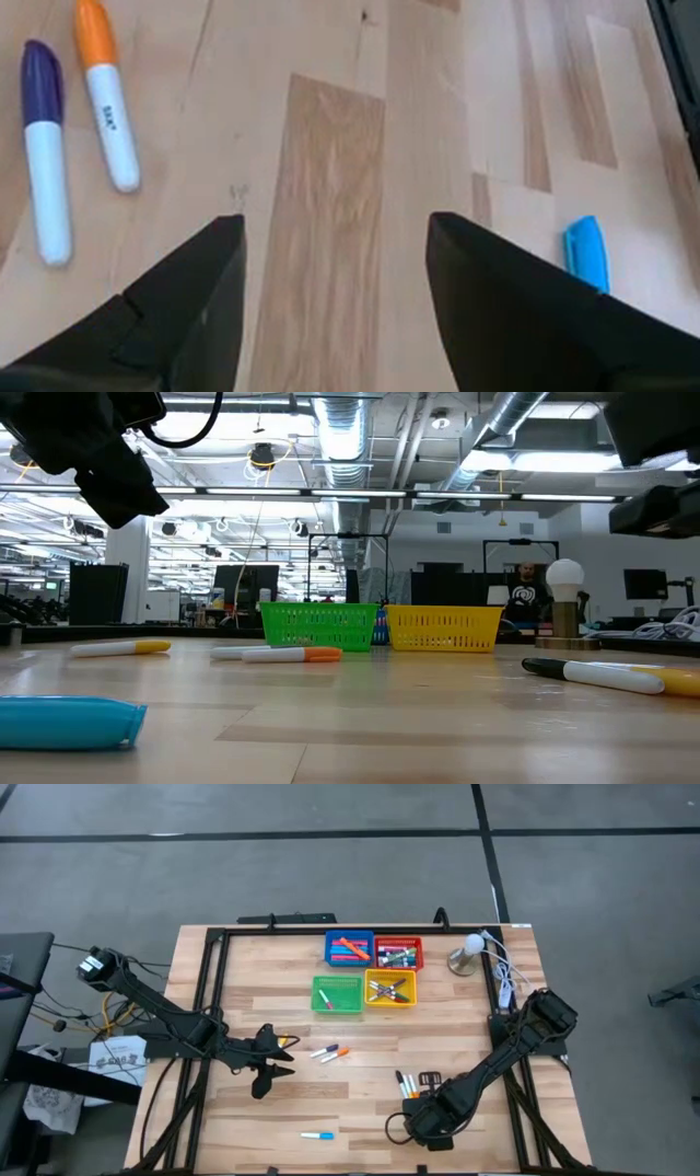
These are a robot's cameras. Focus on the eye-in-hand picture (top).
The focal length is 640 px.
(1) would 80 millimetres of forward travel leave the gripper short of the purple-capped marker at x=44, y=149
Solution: yes
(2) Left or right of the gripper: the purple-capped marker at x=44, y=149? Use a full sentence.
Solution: Measured against the claw, the purple-capped marker at x=44, y=149 lies left.
